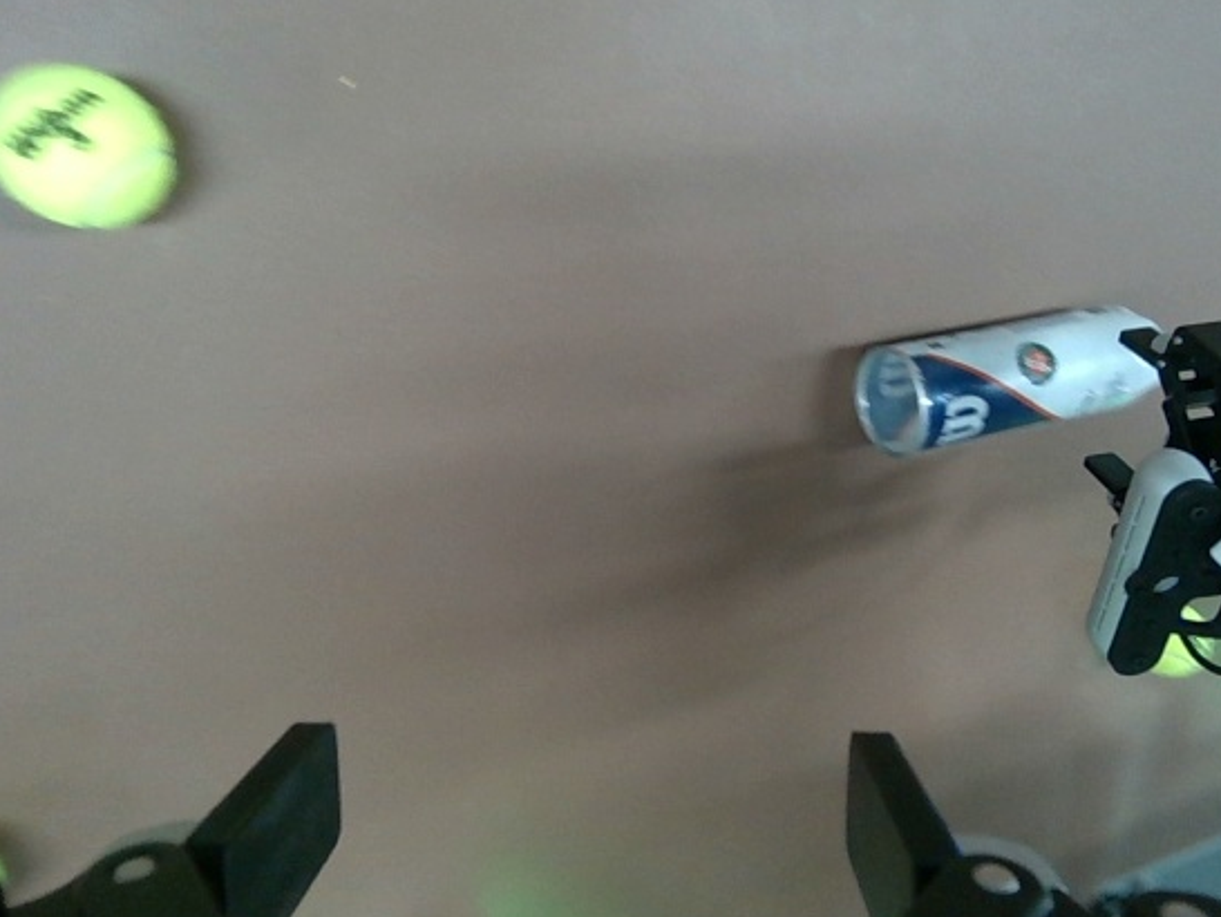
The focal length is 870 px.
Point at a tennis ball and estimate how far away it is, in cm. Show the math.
Position in the image: (72, 142)
Edge pixels: (77, 65), (77, 227)
Size in the image = 227 − 65 = 162 px
True size ≈ 6.7 cm
Distance from the camera = focal length × true size / size in the image = 870 × 6.7 / 162 = 36.0 cm
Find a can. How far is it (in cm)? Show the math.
Position in the image: (933, 392)
Edge pixels: (997, 325), (1017, 428)
Size in the image = √((1017 − 997)² + (428 − 325)²) = 105 px
True size ≈ 7.1 cm
Distance from the camera = focal length × true size / size in the image = 870 × 7.1 / 105 = 58.8 cm
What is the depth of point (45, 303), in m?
0.425
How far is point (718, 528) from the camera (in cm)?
60.7
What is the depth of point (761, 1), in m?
0.497
